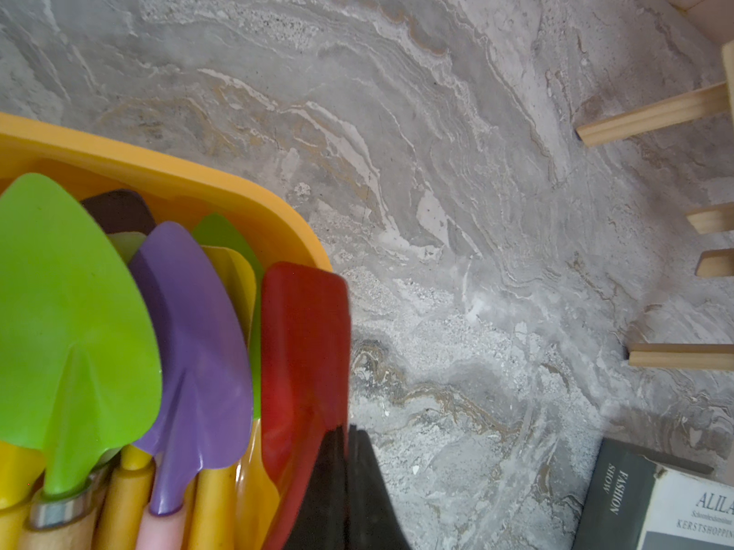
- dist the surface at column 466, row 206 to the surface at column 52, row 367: 8.8 in
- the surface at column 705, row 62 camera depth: 11.7 in
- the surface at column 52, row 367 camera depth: 3.7 in
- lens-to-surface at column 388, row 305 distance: 8.0 in
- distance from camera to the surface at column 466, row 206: 8.6 in
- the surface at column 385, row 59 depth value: 7.5 in
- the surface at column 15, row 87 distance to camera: 5.1 in
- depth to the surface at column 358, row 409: 7.9 in
